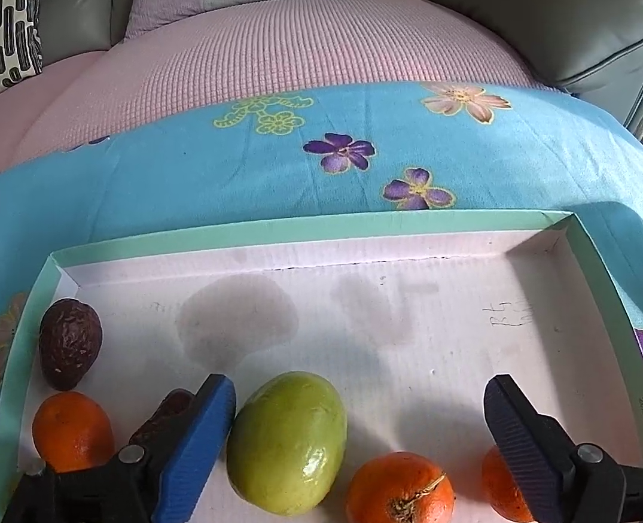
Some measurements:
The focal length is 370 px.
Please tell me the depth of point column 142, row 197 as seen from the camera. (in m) 0.231 meters.
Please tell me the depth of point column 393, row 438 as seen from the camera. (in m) 0.128 meters.
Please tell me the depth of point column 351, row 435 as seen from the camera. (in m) 0.131 meters.
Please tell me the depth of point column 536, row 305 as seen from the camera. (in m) 0.157 meters.
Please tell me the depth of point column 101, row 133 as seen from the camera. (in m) 0.324 meters.
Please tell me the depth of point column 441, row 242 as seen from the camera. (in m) 0.172 meters.
